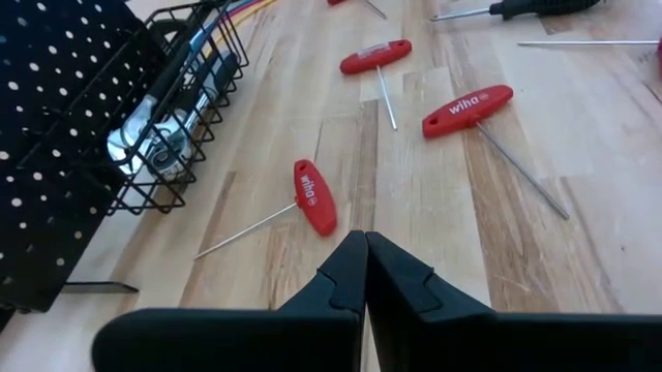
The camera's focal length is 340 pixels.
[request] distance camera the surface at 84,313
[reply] about 0.280 m
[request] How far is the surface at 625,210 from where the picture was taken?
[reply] about 0.195 m
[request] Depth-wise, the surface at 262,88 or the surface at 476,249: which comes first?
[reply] the surface at 476,249
